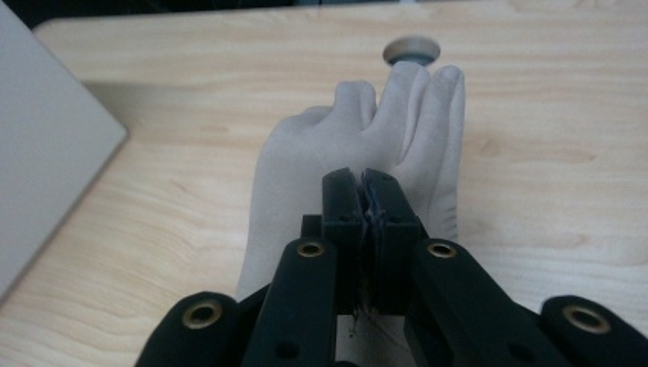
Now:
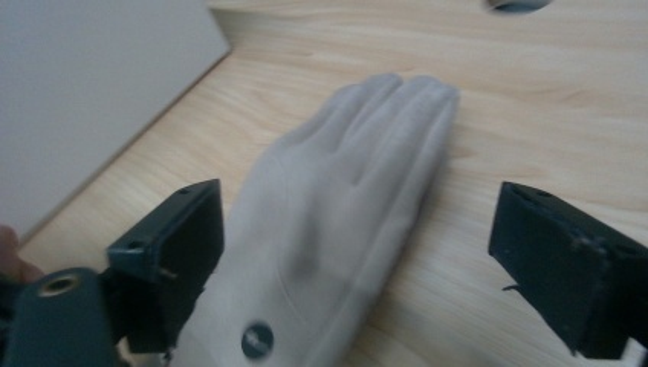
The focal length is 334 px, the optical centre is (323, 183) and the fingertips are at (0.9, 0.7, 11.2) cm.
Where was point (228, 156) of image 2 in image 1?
[165, 270]
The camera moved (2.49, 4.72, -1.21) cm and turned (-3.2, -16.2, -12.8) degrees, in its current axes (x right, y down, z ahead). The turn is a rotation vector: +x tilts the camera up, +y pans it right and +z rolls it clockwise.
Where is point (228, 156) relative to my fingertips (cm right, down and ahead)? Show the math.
Match in image 1: (165, 270)
Lens distortion: small
Without the rotation = (165, 270) rotated by (3.2, 16.2, 12.8) degrees = (258, 220)
Shift in y = 220 − 156 = 64 px
Pixels from centre = 220 − 183 = 37 px
Depth = (focal length × move down − pixels from centre × move ahead) / shift = (334 × 4.72 − 37 × (-1.21)) / 64 = (1576.48 − (-44.77)) / 64 = 1621.25 / 64 = 25.3 cm
Right of the camera = (x − centre x) × depth / focal length = (228 − 323) × 25.3 / 334 = -7.2 cm
Down from the camera = (y − centre y) × depth / focal length = (156 − 183) × 25.3 / 334 = -2.0 cm
From the fingertips = (right, down, depth) − fingertips = (-7.2, -2.0, 25.3) − (0.9, 0.7, 11.2) = (-8.1, -2.7, 14.1) cm
Is that point where the fingertips would close? no
